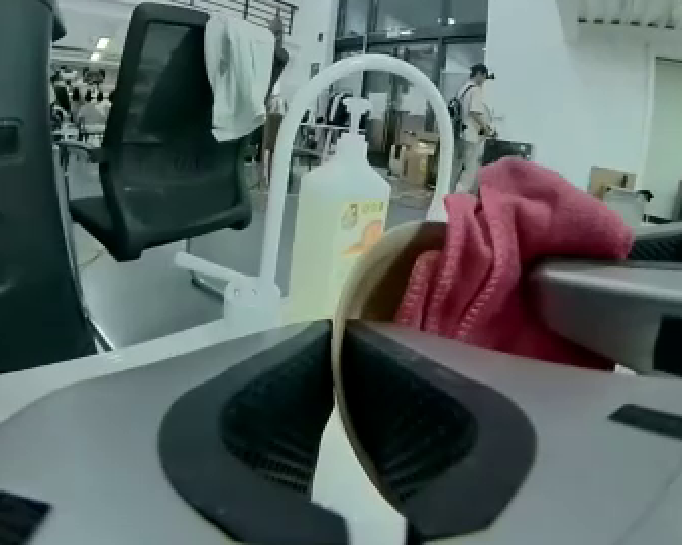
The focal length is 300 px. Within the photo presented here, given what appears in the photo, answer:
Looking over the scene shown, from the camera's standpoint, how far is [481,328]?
12.0 centimetres

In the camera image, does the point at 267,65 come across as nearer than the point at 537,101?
Yes

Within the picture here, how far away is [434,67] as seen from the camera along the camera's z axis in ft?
14.381

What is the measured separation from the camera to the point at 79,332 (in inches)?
20.50

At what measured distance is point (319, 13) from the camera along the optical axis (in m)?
4.822

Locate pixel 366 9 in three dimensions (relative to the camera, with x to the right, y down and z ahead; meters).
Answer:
(0.570, -5.240, 4.631)

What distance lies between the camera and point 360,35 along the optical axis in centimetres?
494.0

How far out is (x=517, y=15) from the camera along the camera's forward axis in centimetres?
299.9

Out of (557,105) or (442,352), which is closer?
(442,352)

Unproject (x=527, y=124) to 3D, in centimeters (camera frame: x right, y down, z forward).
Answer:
(271.0, -194.0, 359.6)

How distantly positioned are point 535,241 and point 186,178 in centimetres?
87.8

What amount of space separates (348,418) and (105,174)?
792 mm

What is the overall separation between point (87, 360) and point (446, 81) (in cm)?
566.6

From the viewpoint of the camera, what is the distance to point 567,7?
208.0 cm

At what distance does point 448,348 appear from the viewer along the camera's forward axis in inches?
3.66

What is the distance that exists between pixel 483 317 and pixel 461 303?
0.011 metres
